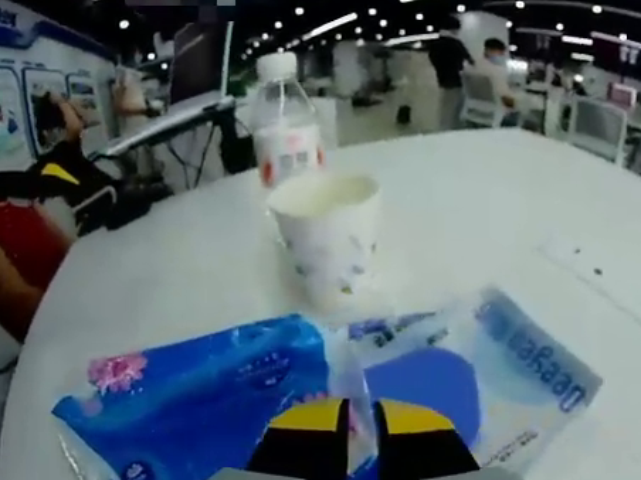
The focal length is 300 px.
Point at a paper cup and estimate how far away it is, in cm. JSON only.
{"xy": [328, 221], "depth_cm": 15.7}
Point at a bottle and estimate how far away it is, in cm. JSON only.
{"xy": [284, 122], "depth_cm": 20.7}
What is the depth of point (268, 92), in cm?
20.1
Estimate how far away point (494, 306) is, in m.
0.171
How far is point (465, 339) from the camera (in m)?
0.163
